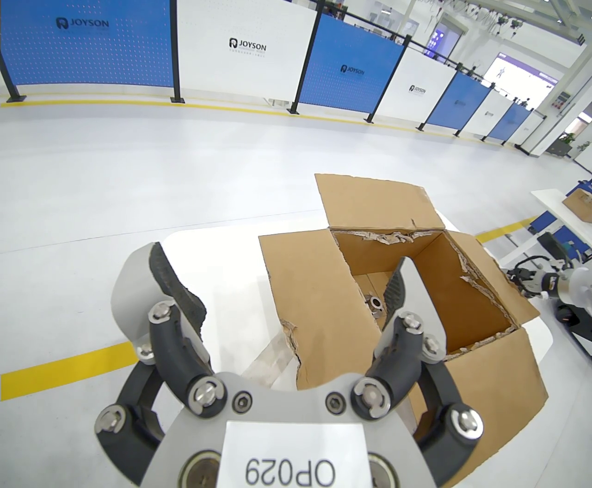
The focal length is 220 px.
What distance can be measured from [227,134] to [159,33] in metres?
1.059

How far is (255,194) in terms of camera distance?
65.21 inches

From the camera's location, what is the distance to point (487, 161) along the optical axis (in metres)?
3.823

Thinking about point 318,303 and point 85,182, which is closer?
point 318,303

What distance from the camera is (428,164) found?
2.927 meters

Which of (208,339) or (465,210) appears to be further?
(465,210)

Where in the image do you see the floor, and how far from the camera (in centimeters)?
(139, 162), 157.1 centimeters

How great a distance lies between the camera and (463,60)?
342.7 cm

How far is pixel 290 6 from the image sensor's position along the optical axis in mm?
2048

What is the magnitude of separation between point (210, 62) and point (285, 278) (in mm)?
2846

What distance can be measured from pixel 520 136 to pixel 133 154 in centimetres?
795.7

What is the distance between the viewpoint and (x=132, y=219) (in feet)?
4.128

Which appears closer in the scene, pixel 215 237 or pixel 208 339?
pixel 208 339

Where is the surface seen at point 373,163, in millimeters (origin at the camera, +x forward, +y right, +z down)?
(2531, 1002, -994)

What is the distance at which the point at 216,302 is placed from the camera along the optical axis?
407 millimetres

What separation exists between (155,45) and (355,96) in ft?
8.194

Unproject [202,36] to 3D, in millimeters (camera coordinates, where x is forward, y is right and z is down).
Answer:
(1990, -812, -2042)

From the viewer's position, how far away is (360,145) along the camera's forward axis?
275.8 centimetres
